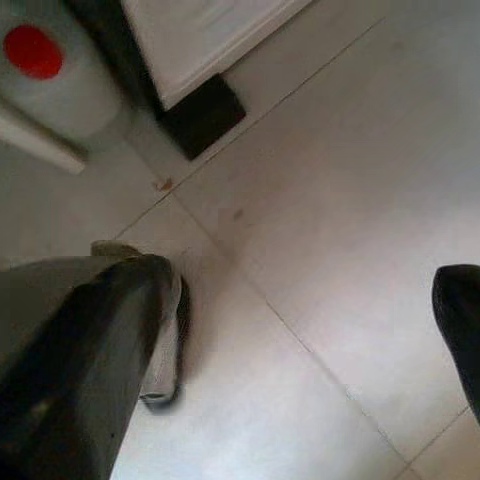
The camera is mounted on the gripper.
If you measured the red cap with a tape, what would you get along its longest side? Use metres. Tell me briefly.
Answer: Around 0.054 meters long.
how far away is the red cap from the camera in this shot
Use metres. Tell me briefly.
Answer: Approximately 0.350 meters.
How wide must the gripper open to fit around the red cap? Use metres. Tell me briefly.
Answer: Around 0.038 meters across.
